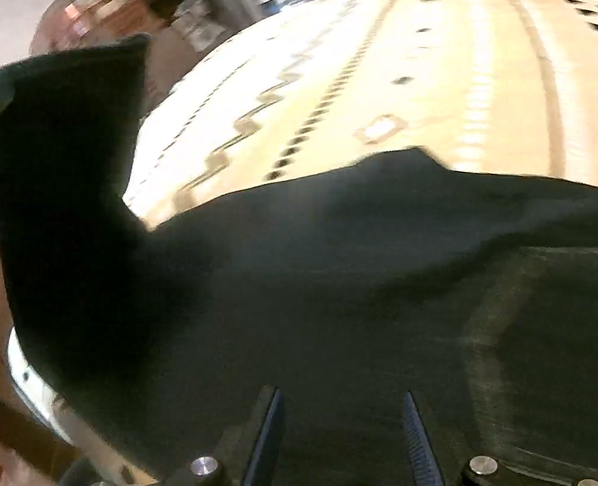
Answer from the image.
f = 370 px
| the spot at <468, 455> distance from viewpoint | 2.9 in. |
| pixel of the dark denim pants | <406, 312> |
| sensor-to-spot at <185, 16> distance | 73.5 in. |
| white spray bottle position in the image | No white spray bottle in view. |
